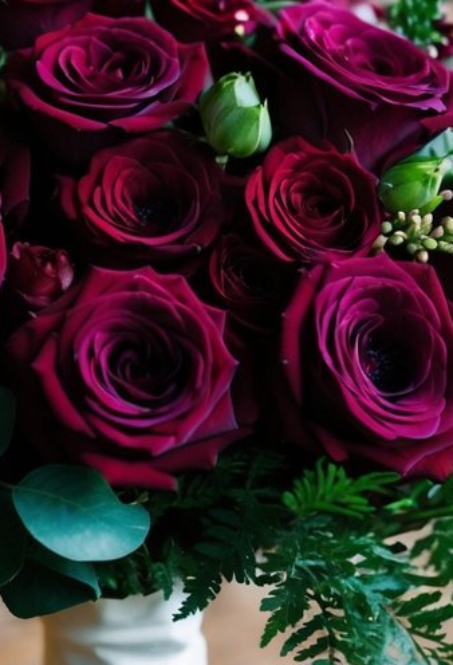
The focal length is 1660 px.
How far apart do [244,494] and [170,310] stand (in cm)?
7

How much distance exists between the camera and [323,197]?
0.61 metres

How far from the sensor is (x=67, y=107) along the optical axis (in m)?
0.61

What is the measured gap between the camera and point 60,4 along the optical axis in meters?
0.67

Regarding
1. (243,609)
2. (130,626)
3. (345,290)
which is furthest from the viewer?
(243,609)

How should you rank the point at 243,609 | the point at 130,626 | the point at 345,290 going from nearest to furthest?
the point at 345,290
the point at 130,626
the point at 243,609

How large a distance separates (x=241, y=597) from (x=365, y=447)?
1.50ft

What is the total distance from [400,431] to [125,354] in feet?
0.32

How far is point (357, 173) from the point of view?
61 cm

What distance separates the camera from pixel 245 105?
61 centimetres

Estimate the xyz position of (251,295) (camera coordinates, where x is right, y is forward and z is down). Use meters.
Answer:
(0.01, 0.60, -0.01)

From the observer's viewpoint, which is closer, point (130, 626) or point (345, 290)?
point (345, 290)

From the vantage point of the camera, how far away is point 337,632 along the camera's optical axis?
1.98ft

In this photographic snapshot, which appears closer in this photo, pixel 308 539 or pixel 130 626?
pixel 308 539

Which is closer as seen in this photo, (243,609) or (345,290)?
(345,290)

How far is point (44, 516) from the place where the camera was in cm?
57

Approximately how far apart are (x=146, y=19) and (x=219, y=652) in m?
0.44

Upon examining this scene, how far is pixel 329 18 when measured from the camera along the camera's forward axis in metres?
0.66

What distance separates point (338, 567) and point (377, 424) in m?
0.07

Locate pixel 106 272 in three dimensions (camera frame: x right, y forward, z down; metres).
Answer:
(-0.04, 0.58, -0.02)

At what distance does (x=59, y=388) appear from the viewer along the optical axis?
0.56 m

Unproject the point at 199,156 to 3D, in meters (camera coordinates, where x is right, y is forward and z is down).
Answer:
(-0.01, 0.62, -0.07)

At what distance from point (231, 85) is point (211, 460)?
0.48ft
